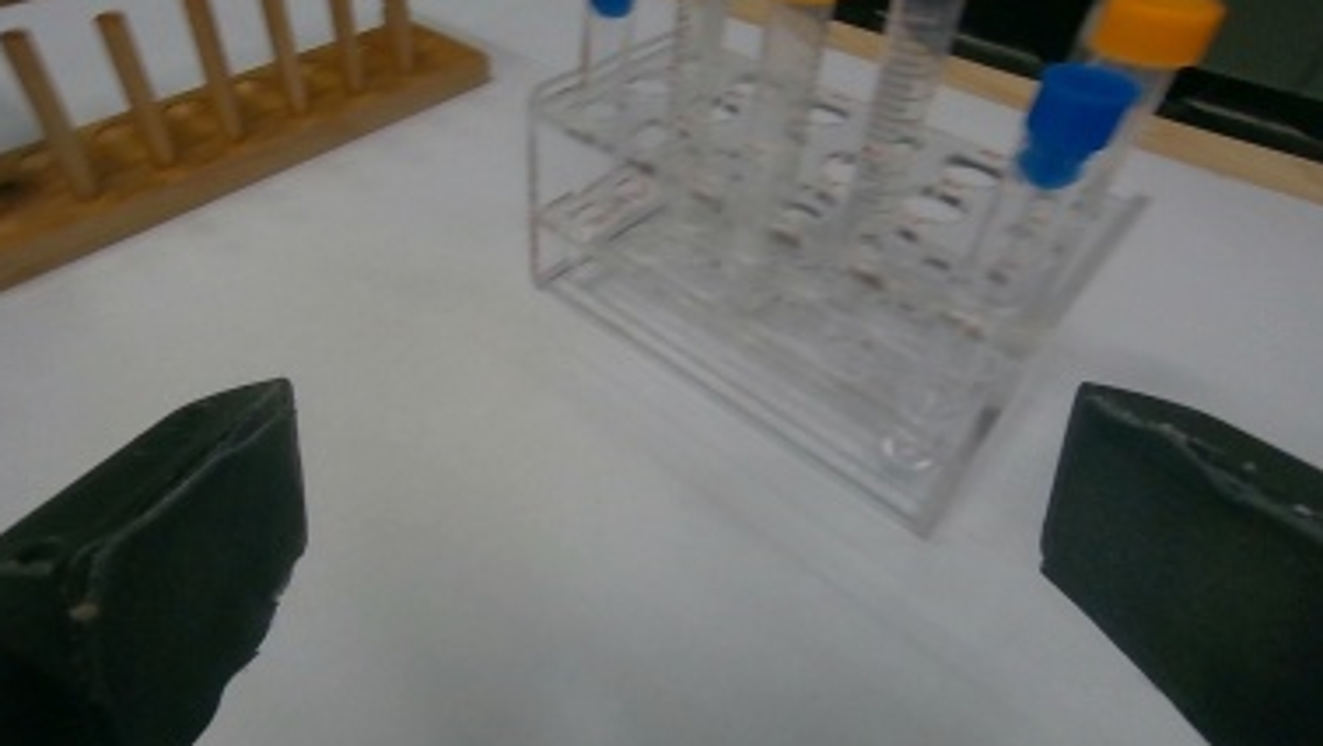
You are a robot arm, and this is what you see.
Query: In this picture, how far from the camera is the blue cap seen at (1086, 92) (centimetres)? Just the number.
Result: 14
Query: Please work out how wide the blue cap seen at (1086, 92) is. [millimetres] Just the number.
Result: 14
